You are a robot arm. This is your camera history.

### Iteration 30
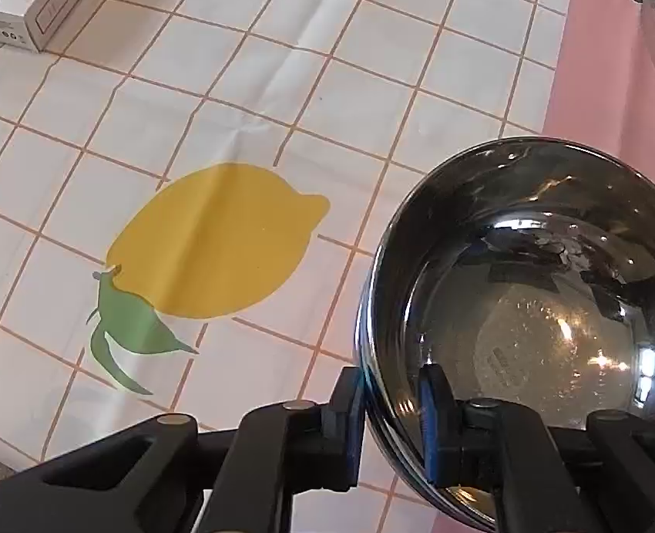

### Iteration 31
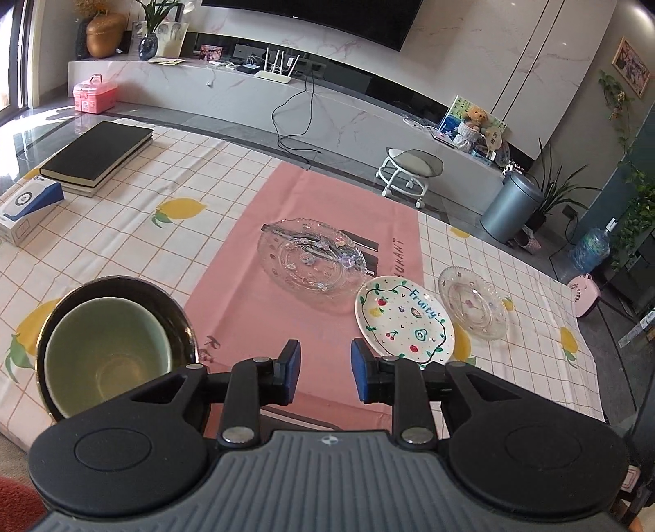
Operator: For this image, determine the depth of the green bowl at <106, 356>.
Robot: 18.0 centimetres.
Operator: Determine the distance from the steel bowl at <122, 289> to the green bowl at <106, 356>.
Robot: About 5.4 centimetres.
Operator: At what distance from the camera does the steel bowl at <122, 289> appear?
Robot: The depth is 18.9 centimetres.
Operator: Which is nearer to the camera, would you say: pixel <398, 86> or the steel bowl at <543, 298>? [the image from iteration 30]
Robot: The closer one is the steel bowl at <543, 298>.
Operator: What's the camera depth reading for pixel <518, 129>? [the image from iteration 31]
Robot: Pixel <518, 129> sits about 155.4 centimetres away.
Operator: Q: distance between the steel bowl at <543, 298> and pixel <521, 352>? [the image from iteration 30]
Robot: About 2.1 centimetres, straight-line.
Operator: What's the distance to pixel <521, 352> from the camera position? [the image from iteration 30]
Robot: I'd estimate 18.5 centimetres.
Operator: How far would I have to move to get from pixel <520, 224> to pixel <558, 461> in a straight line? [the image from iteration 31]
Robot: It's about 187.1 centimetres.
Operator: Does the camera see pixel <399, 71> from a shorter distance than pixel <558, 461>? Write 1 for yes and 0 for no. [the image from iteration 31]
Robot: 0
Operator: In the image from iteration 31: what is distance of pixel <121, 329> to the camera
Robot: I'd estimate 18.4 centimetres.
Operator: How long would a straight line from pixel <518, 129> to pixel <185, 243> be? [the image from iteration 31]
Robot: Around 206.1 centimetres.
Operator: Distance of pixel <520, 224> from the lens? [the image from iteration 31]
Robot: Roughly 153.1 centimetres.
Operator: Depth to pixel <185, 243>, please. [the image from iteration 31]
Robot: Depth: 36.5 centimetres.
